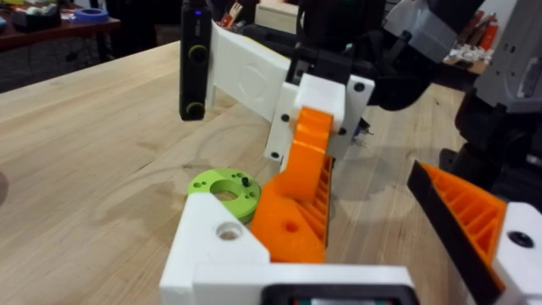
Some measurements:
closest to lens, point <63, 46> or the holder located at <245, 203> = the holder located at <245, 203>
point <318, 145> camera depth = 5.1 inches
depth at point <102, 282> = 11.0 inches
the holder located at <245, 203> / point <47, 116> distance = 14.1 inches
